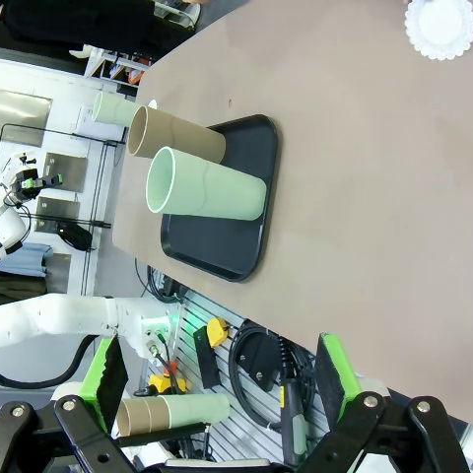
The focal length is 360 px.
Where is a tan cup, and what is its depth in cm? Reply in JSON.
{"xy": [155, 128], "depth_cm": 53.2}
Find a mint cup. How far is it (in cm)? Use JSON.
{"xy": [187, 184], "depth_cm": 43.0}
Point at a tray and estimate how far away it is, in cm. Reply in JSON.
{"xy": [223, 246], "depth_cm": 60.0}
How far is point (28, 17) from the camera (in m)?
1.696
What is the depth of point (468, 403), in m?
0.244
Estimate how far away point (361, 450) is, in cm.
7.3
